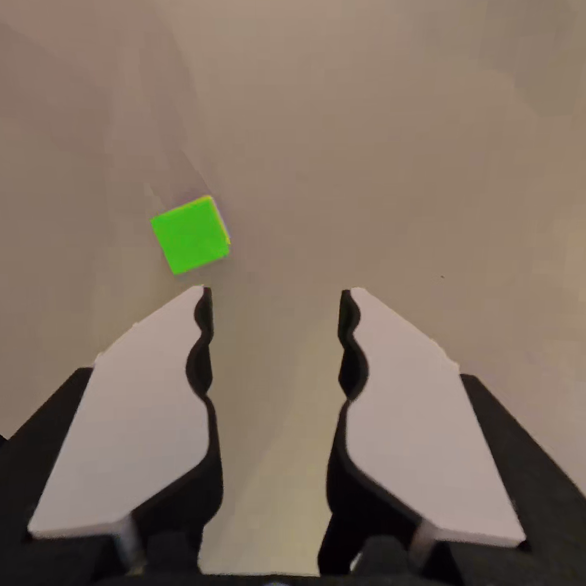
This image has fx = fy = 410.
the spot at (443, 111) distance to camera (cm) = 27.9
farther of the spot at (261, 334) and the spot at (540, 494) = spot at (261, 334)
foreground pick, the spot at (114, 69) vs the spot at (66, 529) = spot at (66, 529)
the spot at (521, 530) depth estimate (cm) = 6.1
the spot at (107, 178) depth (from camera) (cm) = 25.6
